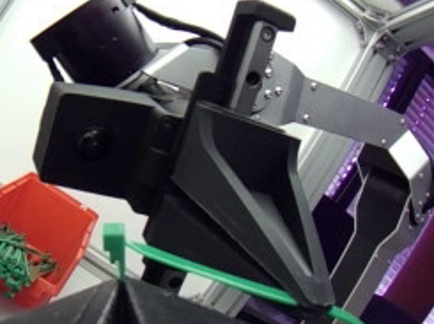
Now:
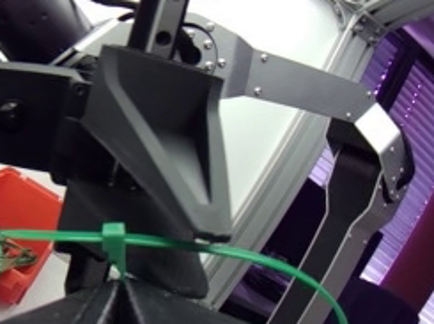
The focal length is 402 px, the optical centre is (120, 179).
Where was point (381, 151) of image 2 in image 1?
[411, 177]
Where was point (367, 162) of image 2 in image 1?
[397, 186]
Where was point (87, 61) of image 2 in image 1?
[153, 83]
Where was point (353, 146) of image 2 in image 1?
[384, 170]
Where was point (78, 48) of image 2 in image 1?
[147, 71]
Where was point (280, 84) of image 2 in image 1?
[326, 111]
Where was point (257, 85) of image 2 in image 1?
[306, 112]
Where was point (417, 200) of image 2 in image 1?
hidden
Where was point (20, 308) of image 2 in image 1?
hidden
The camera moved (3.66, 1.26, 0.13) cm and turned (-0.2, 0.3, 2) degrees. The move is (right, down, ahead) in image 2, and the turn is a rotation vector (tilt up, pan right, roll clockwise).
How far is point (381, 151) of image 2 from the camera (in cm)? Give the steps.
In image 1: (411, 177)
Lens distortion: too large to triangulate
Estimated depth ≈ 30.8 cm
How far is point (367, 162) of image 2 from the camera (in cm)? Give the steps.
In image 1: (397, 186)
Lens distortion: too large to triangulate
Estimated depth ≈ 33.3 cm
